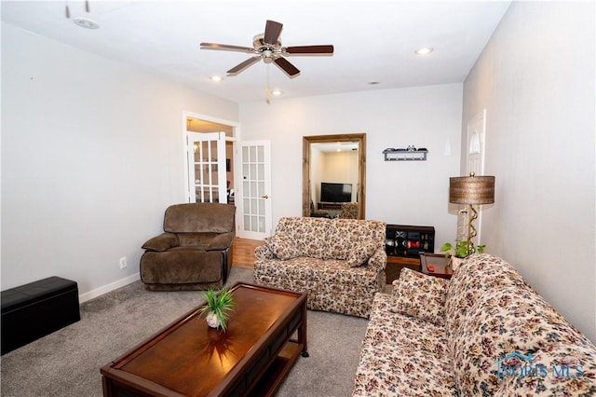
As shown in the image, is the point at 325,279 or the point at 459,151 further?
the point at 459,151

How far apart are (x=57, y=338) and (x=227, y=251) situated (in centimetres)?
175

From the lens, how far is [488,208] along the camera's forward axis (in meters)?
2.82

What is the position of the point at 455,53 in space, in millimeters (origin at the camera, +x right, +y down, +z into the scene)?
(1822, -1671, 3383)

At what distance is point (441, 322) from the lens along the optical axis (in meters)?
2.01

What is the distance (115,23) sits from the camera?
8.82 feet

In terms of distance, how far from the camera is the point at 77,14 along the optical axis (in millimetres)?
2527

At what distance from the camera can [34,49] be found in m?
2.87

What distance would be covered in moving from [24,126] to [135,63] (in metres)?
1.46

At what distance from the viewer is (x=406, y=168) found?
195 inches

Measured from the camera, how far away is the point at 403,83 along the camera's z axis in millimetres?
4598

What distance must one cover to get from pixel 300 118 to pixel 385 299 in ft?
13.3

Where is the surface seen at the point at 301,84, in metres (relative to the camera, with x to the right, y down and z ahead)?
(0.05, -1.80, 4.62)

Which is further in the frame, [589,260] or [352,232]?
[352,232]

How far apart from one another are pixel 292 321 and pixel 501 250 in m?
1.80

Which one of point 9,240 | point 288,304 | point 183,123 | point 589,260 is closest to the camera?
point 589,260

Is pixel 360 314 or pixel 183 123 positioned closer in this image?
pixel 360 314

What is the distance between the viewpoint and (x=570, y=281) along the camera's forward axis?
1421 millimetres

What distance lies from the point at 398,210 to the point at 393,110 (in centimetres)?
170

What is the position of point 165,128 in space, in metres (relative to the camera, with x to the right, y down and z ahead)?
(-1.95, -1.04, 4.32)

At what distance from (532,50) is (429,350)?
79.3 inches

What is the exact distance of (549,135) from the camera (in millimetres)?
1646

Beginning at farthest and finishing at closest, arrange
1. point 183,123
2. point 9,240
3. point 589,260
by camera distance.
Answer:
point 183,123 → point 9,240 → point 589,260
